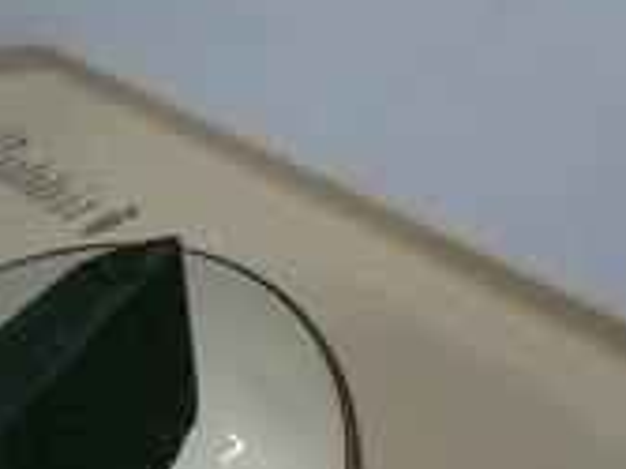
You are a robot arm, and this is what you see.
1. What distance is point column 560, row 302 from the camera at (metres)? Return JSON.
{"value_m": 0.216}
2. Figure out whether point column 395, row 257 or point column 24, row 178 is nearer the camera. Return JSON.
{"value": "point column 395, row 257"}
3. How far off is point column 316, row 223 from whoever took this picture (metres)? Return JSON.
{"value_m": 0.267}
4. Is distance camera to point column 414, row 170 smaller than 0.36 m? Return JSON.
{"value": true}
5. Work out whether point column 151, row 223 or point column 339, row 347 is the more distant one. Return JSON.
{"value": "point column 151, row 223"}
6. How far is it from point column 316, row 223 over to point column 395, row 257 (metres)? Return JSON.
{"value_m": 0.032}
